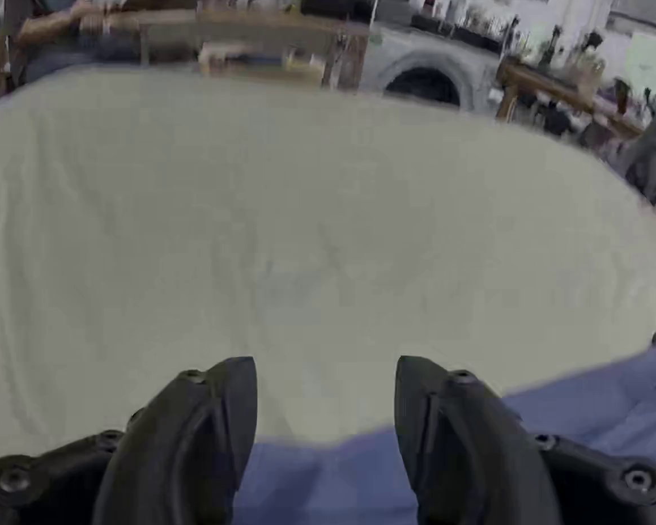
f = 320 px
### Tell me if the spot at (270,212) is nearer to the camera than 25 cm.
no

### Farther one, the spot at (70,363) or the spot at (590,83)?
the spot at (590,83)

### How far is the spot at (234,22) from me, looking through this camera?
roughly 84.3 cm

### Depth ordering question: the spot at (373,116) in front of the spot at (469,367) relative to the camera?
no

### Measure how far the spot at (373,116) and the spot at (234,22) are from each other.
roughly 64.4 cm

